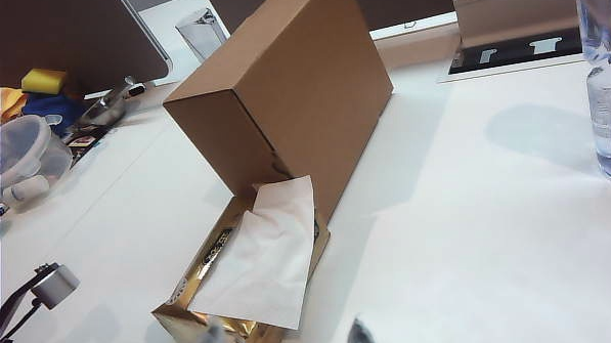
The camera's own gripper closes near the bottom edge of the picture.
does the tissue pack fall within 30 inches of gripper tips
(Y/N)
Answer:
Y
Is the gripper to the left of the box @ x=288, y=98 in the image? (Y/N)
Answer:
N
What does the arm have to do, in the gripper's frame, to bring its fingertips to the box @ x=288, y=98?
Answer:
left: 1.5 inches, down: 4.0 inches and forward: 12.5 inches
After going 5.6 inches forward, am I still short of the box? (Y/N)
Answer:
Y
